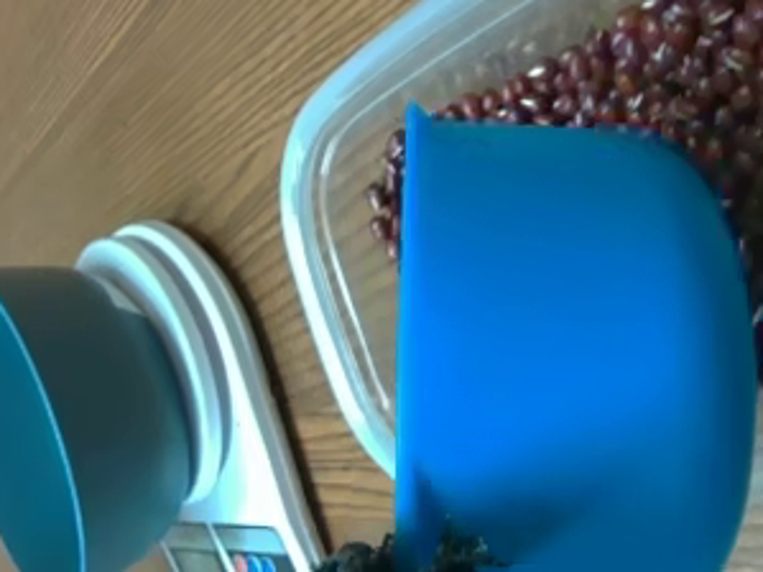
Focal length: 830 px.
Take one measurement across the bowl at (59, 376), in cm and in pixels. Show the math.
Physical size: about 14.1 cm
Edges: (22, 268), (123, 571)
Size in pixels = sqrt((123 - 22)^2 + (571 - 268)^2) = 319 px
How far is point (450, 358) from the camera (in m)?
0.099
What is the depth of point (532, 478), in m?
0.099
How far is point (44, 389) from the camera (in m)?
0.325
